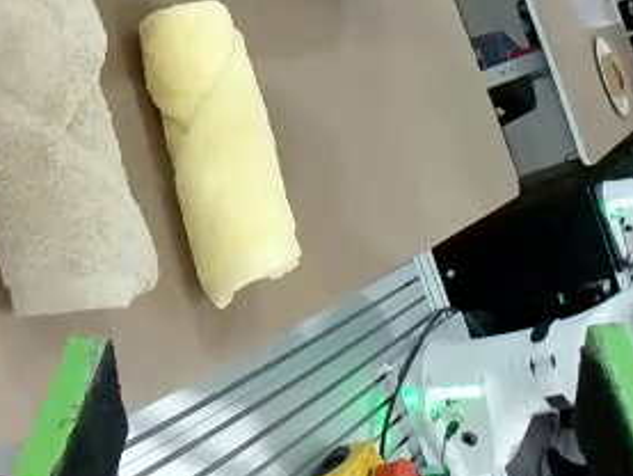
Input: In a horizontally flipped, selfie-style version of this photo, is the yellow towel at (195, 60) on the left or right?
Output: right
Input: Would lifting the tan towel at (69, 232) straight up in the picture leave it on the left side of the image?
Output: yes
